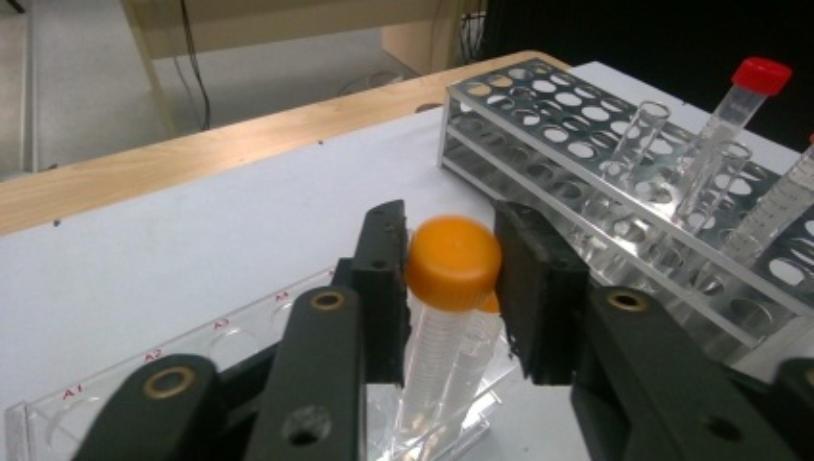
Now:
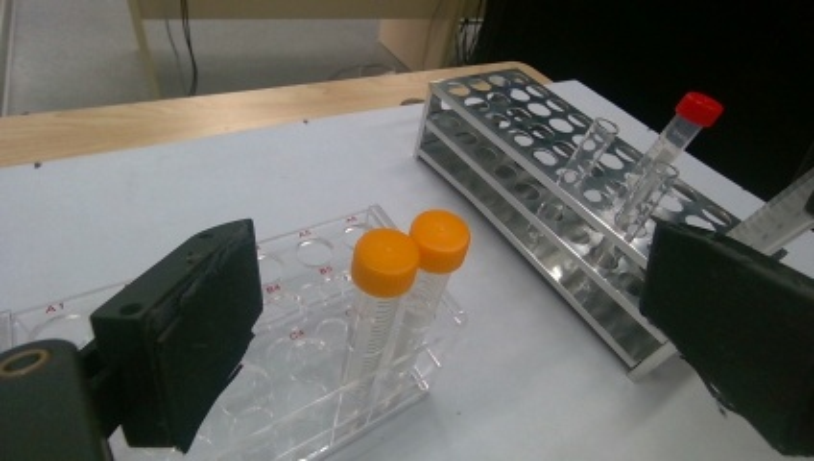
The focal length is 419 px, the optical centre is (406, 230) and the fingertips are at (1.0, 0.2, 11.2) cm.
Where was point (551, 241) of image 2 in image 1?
[601, 241]
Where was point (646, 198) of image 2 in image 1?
[706, 184]
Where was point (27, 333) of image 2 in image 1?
[48, 421]
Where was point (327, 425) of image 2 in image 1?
out of view
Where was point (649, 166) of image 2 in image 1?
[710, 148]
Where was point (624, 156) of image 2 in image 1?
[672, 139]
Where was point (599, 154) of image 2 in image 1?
[649, 142]
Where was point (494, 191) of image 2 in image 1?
[528, 192]
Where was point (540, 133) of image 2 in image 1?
[572, 124]
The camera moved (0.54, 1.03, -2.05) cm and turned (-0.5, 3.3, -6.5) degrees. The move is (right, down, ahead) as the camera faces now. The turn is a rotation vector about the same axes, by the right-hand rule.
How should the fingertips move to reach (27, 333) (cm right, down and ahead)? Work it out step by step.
Match in image 1: (48, 421)
Lens distortion: small
With the camera's turn undone = (48, 421) rotated by (0.5, -3.3, 6.5) degrees = (-15, 382)
Parallax in y = 382 - 333 = 49 px
Pixels from centre = 382 - 230 = 152 px
Depth = (focal length * move down - pixels from centre * move ahead) / parallax = (419 * 1.03 - 152 * (-2.05)) / 49 = (431.57 - (-311.6)) / 49 = 743.17 / 49 = 15.2 cm
Right of the camera ~ -13.9 cm
Down from the camera ~ 3.8 cm
From the fingertips = (right, down, depth) - fingertips = (-13.9, 3.8, 15.2) - (1.0, 0.2, 11.2) = (-14.9, 3.6, 4.0) cm
Between the fingers? no
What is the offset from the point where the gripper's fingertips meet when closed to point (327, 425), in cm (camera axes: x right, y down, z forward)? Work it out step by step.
Match in image 1: out of view, so can't triangulate
Estimated depth ~ 18.5 cm
Right of the camera = (x - centre x) * depth / focal length = (327 - 406) * 18.5 / 419 = -3.5 cm
Down from the camera = (y - centre y) * depth / focal length = (425 - 230) * 18.5 / 419 = 8.6 cm
From the fingertips = (right, down, depth) - fingertips = (-3.5, 8.6, 18.5) - (1.0, 0.2, 11.2) = (-4.5, 8.4, 7.3) cm
Between the fingers? no
